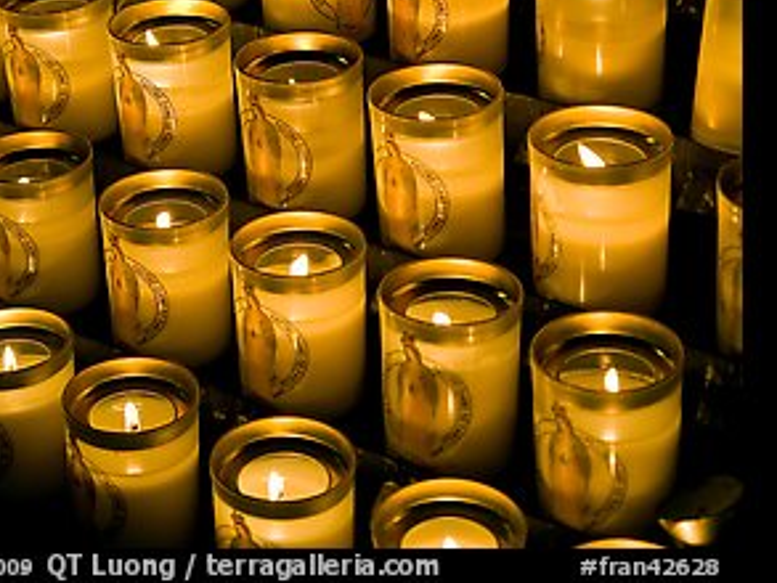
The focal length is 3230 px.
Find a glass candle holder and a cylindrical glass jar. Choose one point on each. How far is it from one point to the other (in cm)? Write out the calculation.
Glass candle holder: at (300, 311), depth ~ 134.9 cm
Cylindrical glass jar: at (452, 364), depth ~ 130.5 cm
Offset in the image plane ~ 6.4 cm
Depth offset = 134.9 - 130.5 = 4.4 cm
Total distance = sqrt(offset in the image plane**2 + depth offset**2) = sqrt(6.4**2 + 4.4**2) = 7.8 cm
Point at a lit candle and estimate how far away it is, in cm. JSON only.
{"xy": [605, 420], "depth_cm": 126.9}
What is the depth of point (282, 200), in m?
1.436
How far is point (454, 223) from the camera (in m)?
1.389
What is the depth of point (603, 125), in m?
1.375
